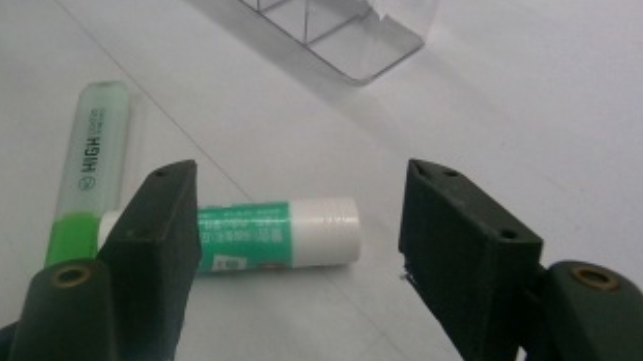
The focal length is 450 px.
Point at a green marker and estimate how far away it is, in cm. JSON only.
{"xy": [88, 198], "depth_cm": 18.5}
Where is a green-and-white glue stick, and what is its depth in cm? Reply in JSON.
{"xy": [299, 233], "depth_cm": 16.4}
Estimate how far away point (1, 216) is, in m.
0.20
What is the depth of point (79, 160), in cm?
19.7
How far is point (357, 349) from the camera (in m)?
0.16
